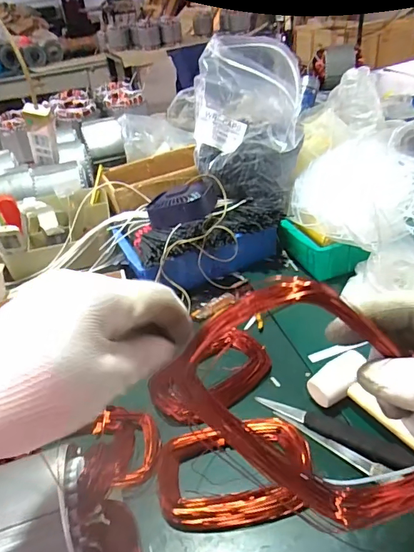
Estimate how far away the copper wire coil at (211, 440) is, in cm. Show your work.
Opposite edges: (157, 470), (310, 470)
True span ≈ 17.8 cm
Apparent span = 310 - 157 = 153 px
Focal length ≈ 420 px
Depth = focal length · true span / apparent span = 420 · 17.8 / 153 = 48.9 cm
